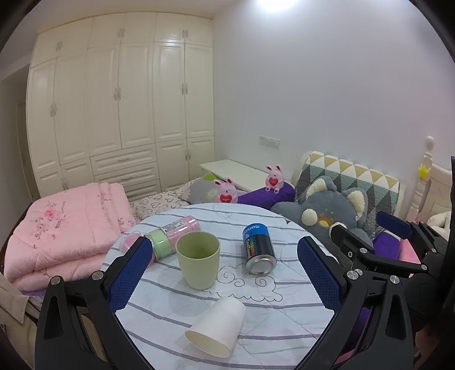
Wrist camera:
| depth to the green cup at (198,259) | 25.7 cm. |
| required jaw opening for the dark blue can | 6.0 cm. |
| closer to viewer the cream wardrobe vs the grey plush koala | The grey plush koala. |
